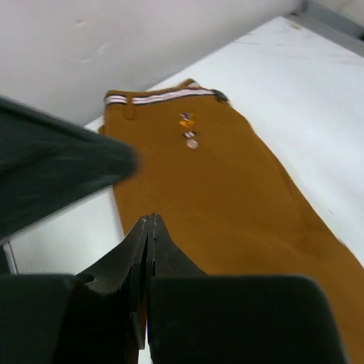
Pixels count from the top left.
Looking at the waistband @ [160, 96] and the trousers @ [243, 205], the one closer to the robot's fingers is the trousers.
